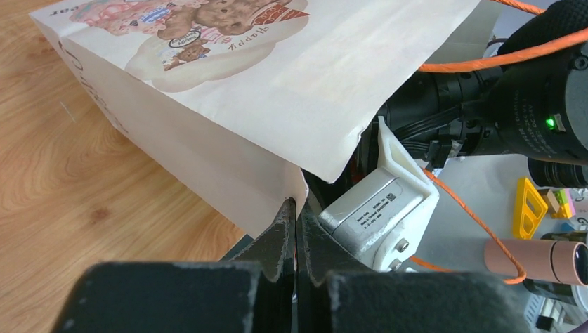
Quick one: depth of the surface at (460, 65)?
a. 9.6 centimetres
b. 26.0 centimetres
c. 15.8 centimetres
c.
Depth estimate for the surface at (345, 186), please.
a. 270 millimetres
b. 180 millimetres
b.
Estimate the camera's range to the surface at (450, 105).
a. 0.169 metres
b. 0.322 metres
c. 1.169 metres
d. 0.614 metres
a.
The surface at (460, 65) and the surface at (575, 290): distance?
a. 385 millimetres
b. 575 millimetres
b.
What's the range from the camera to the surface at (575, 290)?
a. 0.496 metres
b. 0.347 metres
a.
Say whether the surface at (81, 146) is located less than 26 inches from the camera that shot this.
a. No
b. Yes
b.
